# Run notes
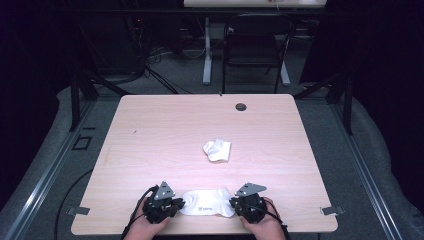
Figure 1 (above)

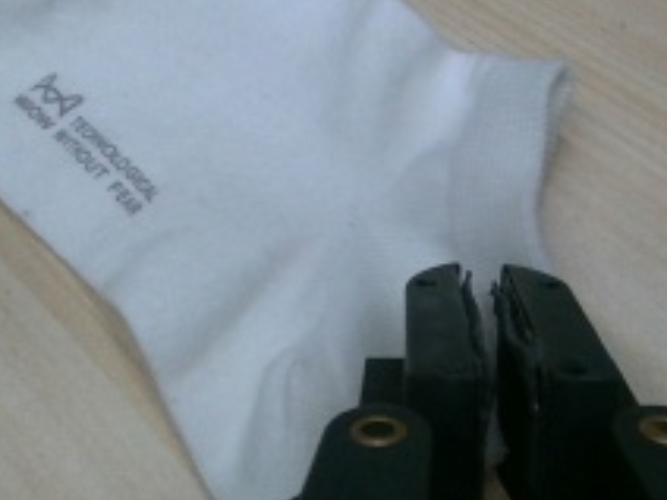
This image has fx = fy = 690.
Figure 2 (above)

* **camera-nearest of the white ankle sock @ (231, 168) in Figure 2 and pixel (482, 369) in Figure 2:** Pixel (482, 369) in Figure 2
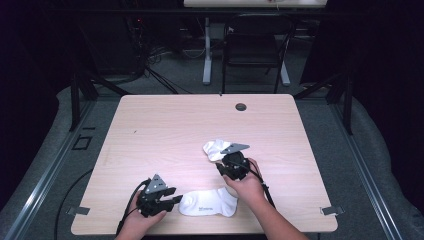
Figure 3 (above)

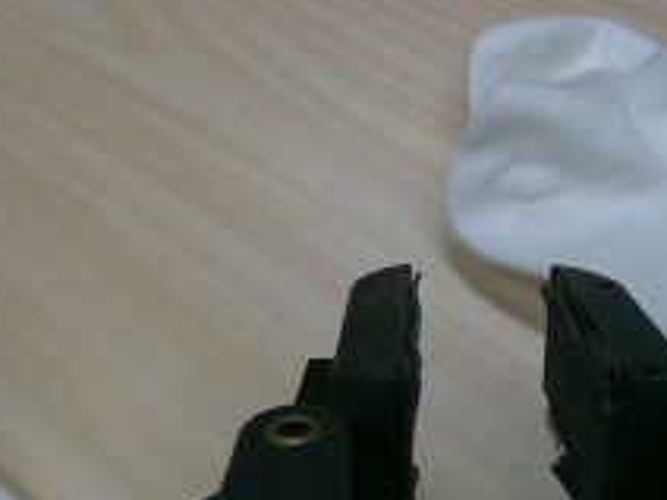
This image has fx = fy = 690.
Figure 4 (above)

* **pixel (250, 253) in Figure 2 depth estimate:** 4.2 inches
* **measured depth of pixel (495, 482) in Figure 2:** 3.4 inches
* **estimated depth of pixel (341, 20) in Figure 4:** 8.9 inches
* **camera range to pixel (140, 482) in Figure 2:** 4.5 inches
